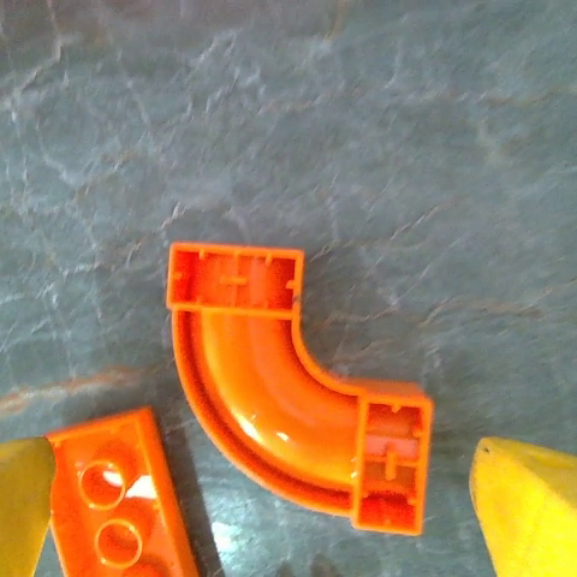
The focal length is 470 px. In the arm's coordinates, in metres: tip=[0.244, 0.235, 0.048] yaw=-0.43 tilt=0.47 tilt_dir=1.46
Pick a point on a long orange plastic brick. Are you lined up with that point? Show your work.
Long orange plastic brick: at (117, 519)
Where the gripper would land: (277, 427)
Gap right in the picture ≈ -0.043 m
Gap up in the picture ≈ -0.027 m
Picture right, in the arm's axes = (cos(yaw), sin(yaw)) = (cos(-0.43), sin(-0.43)) = (0.909, -0.417)
Picture up, in the arm's axes = (-sin(yaw), cos(yaw)) = (0.417, 0.909)
Move = gap right × picture right + gap up × picture up = -0.043 × (0.909, -0.417) + (-0.027) × (0.417, 0.909) = (-0.050, -0.007) m
Goal = tip + move = (0.244, 0.235) + (-0.050, -0.007) = (0.194, 0.228) m
Distance to move = √((-0.050)² + (-0.007)²) = 0.050 m
Lined up (within 0.02 m)? 0.050 ≥ 0.02, so no
